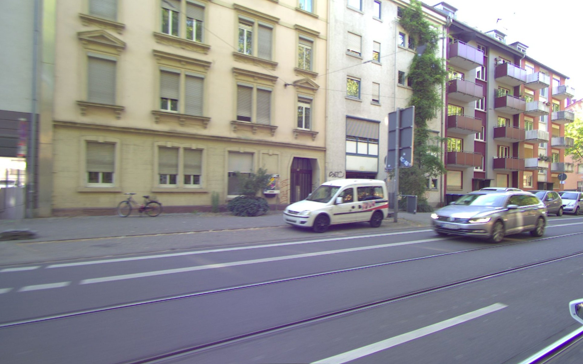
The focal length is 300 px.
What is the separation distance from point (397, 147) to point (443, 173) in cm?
1355

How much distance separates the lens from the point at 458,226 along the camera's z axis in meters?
9.15

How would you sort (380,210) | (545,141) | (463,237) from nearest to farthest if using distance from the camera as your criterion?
(463,237) < (380,210) < (545,141)

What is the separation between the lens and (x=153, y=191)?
1358 centimetres

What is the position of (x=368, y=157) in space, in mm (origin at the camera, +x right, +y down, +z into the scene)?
(5226, -1581, 20252)

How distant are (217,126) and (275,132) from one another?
10.7ft

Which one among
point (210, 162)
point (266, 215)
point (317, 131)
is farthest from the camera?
point (317, 131)

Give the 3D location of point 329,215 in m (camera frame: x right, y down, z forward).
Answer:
(1.29, 1.11, 10.25)

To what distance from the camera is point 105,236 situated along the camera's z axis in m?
8.10

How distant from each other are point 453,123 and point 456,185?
5.51 metres

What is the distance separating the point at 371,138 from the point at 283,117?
23.4 ft

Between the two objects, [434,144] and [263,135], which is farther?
[434,144]

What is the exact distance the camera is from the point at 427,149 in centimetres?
2339

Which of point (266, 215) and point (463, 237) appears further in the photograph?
point (266, 215)

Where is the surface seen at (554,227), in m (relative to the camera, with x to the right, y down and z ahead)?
(10.12, 1.70, 11.48)

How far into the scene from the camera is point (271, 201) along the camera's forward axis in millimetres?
16519

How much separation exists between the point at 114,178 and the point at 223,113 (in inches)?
225

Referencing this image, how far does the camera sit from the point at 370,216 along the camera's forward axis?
11355 mm

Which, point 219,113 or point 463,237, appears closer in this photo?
point 463,237

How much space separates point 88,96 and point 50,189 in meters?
3.86

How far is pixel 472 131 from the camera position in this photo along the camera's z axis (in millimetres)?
27910

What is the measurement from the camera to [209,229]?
945 centimetres

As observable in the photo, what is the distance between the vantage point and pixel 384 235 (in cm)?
923
